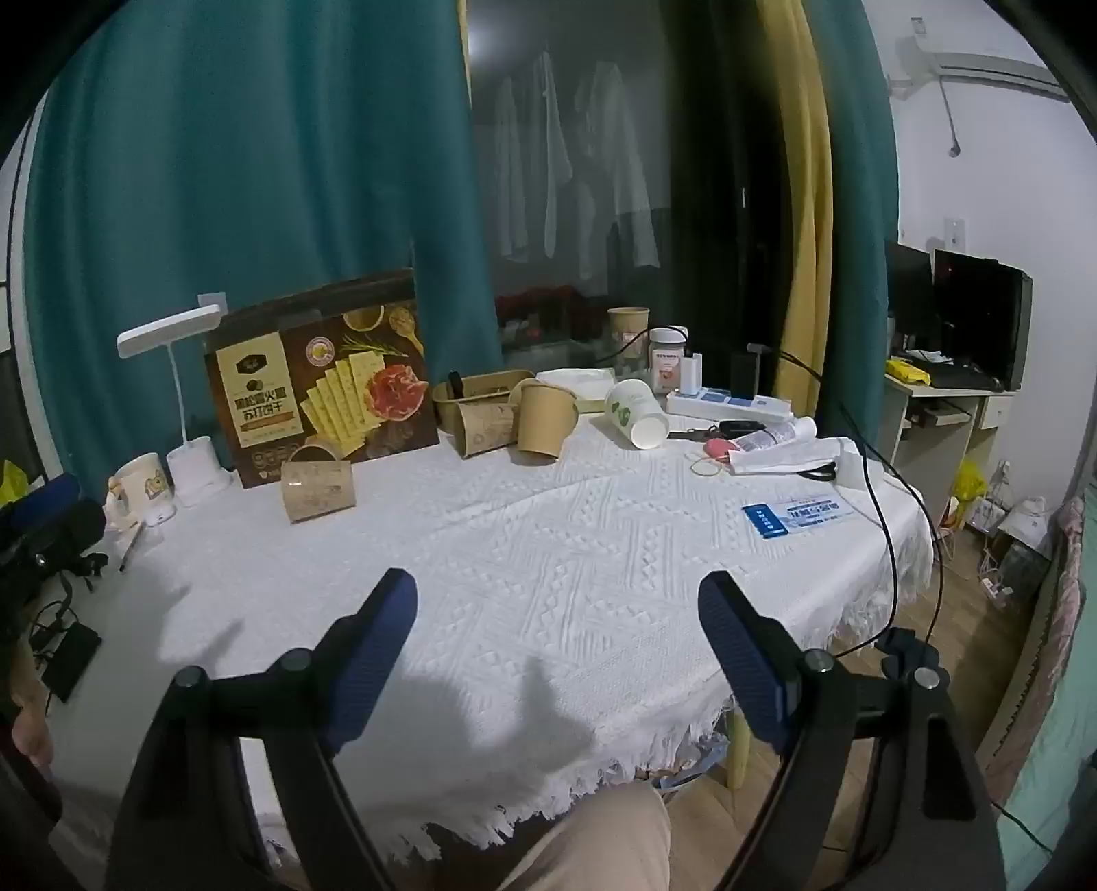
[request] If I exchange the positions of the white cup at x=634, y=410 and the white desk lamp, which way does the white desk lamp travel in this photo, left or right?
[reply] Right
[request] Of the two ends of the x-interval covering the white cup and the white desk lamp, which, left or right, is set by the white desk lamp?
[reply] Left
